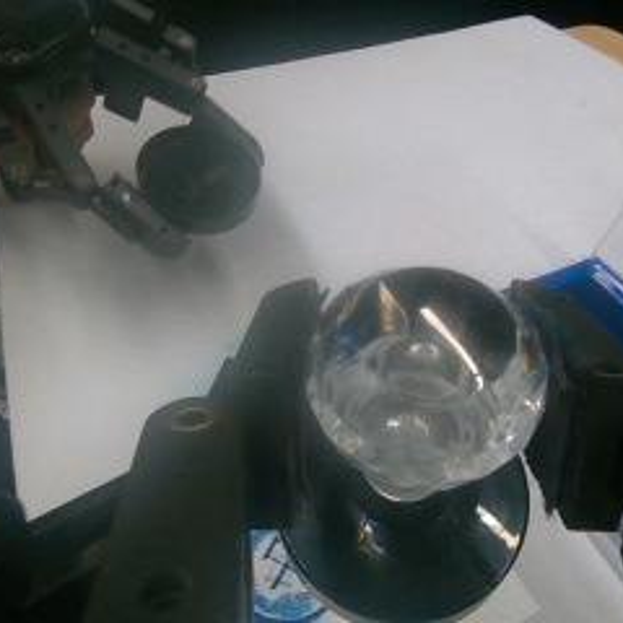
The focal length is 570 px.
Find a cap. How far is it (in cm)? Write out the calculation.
Position in the image: (201, 177)
Edges: (149, 143), (248, 214)
Apparent size = √((248 − 149)² + (214 − 143)²) = 122 px
Real size ≈ 5.4 cm
Distance = focal length × real size / apparent size = 570 × 5.4 / 122 = 25.2 cm
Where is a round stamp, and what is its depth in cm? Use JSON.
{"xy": [429, 429], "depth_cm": 7.9}
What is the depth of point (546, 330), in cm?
9.0
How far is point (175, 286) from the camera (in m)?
0.286
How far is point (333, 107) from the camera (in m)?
0.418
